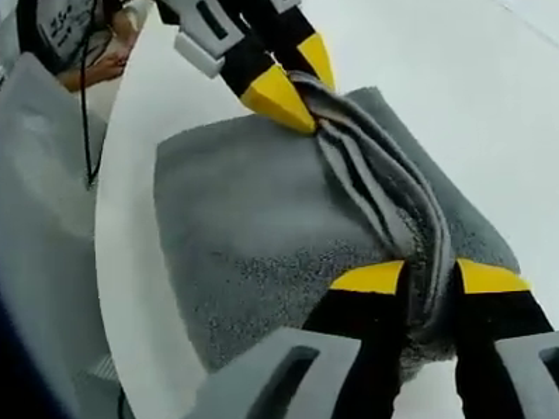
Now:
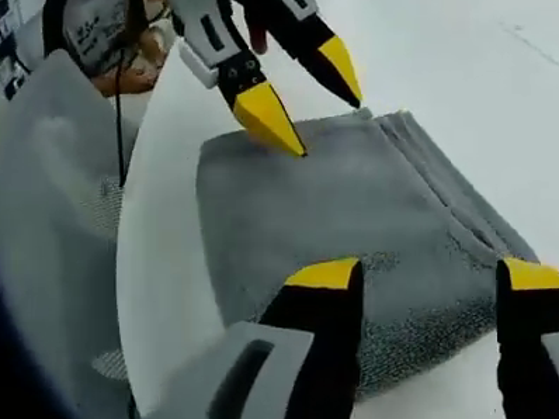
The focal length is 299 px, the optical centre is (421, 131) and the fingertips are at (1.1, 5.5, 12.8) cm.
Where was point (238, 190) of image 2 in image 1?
[199, 186]
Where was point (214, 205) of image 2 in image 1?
[172, 204]
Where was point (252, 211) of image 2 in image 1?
[213, 207]
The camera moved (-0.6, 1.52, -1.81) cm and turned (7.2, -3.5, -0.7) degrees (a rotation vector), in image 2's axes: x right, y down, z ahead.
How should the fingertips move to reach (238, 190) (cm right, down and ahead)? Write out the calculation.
In image 1: (199, 186)
Lens distortion: noticeable, but triangulation still works here
Corrected for the turn = (199, 186) rotated by (-7.2, 3.5, 0.7) degrees = (219, 220)
Disparity in y = 220 - 190 = 30 px
Pixels from centre = 220 - 131 = 89 px
Depth = (focal length * move down - pixels from centre * move ahead) / disparity = (299 * 1.52 - 89 * (-1.81)) / 30 = (454.48 - (-161.09)) / 30 = 615.57 / 30 = 20.5 cm
Right of the camera ≈ -14.8 cm
Down from the camera ≈ 4.8 cm
From the fingertips = (right, down, depth) - fingertips = (-14.8, 4.8, 20.5) - (1.1, 5.5, 12.8) = (-15.9, -0.7, 7.7) cm
Would closing now pinch that exact spot? no
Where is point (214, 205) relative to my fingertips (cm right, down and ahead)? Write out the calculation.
In image 1: (172, 204)
Lens distortion: noticeable, but triangulation still works here
Corrected for the turn = (172, 204) rotated by (-7.2, 3.5, 0.7) degrees = (192, 238)
Disparity in y = 238 - 205 = 33 px
Pixels from centre = 238 - 131 = 107 px
Depth = (focal length * move down - pixels from centre * move ahead) / disparity = (299 * 1.52 - 107 * (-1.81)) / 33 = (454.48 - (-193.67)) / 33 = 648.15 / 33 = 19.6 cm
Right of the camera ≈ -17.0 cm
Down from the camera ≈ 6.2 cm
From the fingertips = (right, down, depth) - fingertips = (-17.0, 6.2, 19.6) - (1.1, 5.5, 12.8) = (-18.1, 0.7, 6.8) cm
Would closing now pinch that exact spot? no
